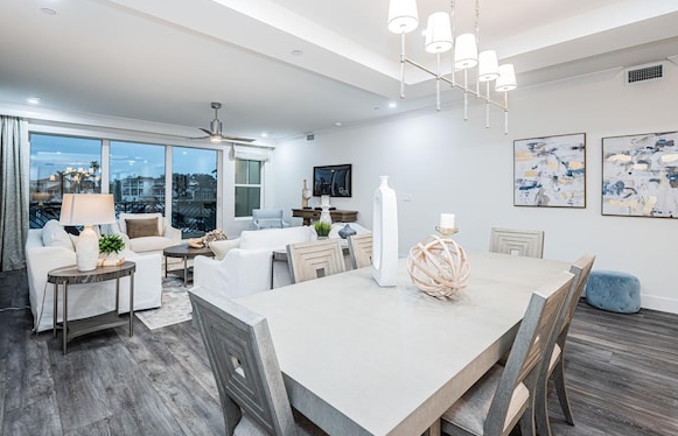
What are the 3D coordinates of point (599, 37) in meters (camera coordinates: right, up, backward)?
(2.15, 1.49, -2.66)

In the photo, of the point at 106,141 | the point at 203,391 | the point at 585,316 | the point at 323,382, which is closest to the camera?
the point at 323,382

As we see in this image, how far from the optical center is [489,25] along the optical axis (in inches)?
113

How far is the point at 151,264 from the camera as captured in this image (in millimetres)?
3429

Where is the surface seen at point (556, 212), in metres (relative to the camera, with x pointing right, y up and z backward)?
(2.65, 0.07, -4.00)

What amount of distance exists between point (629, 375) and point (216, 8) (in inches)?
149

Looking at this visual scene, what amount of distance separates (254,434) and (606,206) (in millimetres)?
4194

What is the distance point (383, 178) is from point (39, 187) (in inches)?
266

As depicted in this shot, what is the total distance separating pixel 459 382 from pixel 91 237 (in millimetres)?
3073

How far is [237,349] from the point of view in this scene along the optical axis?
36.0 inches

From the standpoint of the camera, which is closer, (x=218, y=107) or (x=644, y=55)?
(x=644, y=55)

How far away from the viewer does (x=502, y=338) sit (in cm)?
115

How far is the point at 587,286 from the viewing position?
142 inches

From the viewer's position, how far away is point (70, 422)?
188 cm

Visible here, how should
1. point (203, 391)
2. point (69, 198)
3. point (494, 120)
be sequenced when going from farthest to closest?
point (494, 120)
point (69, 198)
point (203, 391)

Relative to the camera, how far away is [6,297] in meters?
4.01

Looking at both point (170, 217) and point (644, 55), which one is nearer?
point (644, 55)

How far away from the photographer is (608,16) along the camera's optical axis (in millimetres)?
2546

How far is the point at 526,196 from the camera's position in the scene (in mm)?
4191

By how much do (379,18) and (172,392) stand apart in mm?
3144

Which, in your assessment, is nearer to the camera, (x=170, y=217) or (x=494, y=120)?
(x=494, y=120)

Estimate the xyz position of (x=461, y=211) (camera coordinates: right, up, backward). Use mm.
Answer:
(1796, 97, -4846)

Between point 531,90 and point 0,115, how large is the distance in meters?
7.61
